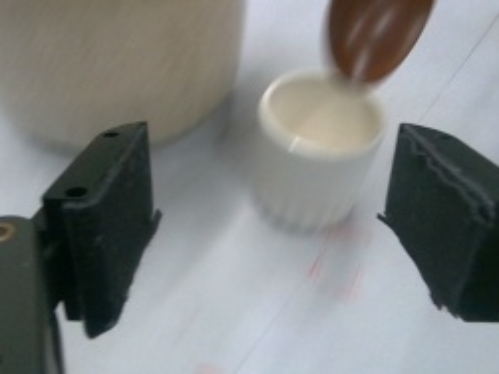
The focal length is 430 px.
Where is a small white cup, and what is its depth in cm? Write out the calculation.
Location: (319, 160)
Opposite edges: (257, 127), (365, 172)
Span in pixels = √((365 − 257)² + (172 − 127)²) = 117 px
Real span ≈ 5.8 cm
Depth = focal length × real span ÷ span in pixels = 430 × 5.8 ÷ 117 = 21.3 cm
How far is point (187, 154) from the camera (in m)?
0.286
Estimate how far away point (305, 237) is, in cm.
25.2
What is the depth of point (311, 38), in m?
0.377
